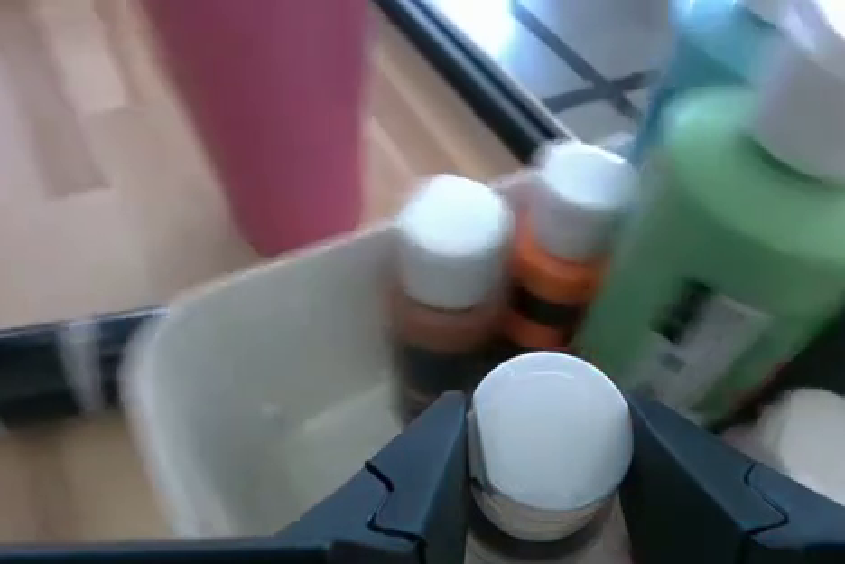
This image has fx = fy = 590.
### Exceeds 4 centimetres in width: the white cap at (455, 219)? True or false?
False

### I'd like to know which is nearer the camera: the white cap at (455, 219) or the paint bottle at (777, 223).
paint bottle

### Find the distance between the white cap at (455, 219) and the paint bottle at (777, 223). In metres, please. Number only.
0.072

